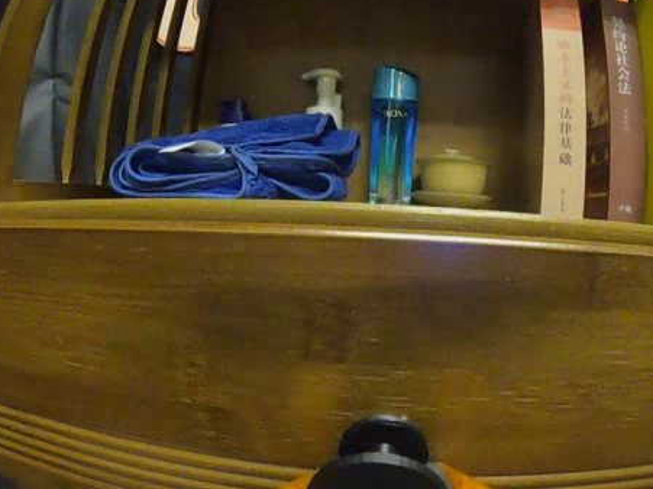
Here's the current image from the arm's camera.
- Tell me which of the folded blue towel seen at <238, 159> and point <532, 60> sits nearer to the lens. Answer in a sentence.
- Of point <532, 60> and the folded blue towel seen at <238, 159>, the one nearer the lens is the folded blue towel seen at <238, 159>.
- Along the viewing direction, how far away is the pump bottle seen at <326, 96> (m)? Answer in a sentence.
- The distance from the camera to the pump bottle seen at <326, 96> is 0.599 m.
- what depth is point <572, 177> at
Answer in m. Answer in a sentence.
- In this image, the depth of point <572, 177> is roughly 0.418 m.
- Based on this photo, what's the distance between the blue bottle seen at <390, 133> and the small lidded cup seen at <453, 174> (m)? Answer in a sentence.
- In the real scene, the blue bottle seen at <390, 133> and the small lidded cup seen at <453, 174> are separated by 0.100 m, point to point.
